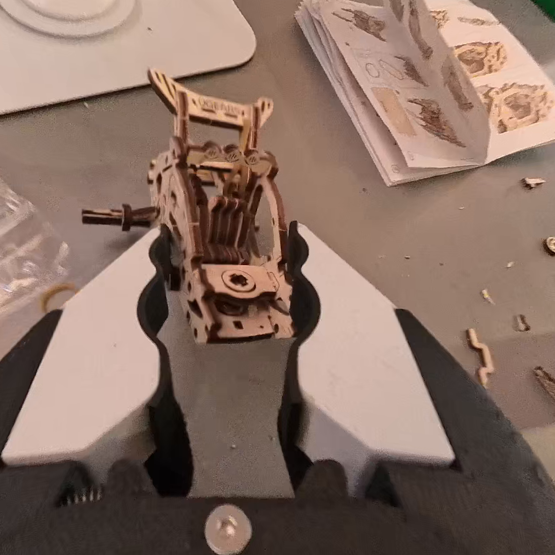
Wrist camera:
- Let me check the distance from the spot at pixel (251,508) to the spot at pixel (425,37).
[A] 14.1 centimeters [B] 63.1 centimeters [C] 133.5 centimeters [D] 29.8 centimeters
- [D] 29.8 centimeters
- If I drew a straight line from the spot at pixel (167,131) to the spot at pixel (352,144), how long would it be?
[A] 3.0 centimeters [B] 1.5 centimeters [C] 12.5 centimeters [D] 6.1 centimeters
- [C] 12.5 centimeters
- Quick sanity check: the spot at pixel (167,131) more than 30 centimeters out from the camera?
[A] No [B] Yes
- [A] No
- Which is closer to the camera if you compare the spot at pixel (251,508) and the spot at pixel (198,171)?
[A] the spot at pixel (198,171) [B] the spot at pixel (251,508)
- [B] the spot at pixel (251,508)
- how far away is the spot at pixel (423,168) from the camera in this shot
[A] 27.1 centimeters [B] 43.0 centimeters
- [A] 27.1 centimeters
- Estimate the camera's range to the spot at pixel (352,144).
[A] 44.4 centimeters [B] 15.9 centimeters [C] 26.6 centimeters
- [C] 26.6 centimeters
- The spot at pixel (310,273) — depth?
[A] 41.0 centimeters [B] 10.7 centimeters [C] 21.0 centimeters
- [B] 10.7 centimeters
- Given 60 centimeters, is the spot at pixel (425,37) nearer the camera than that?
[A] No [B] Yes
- [B] Yes
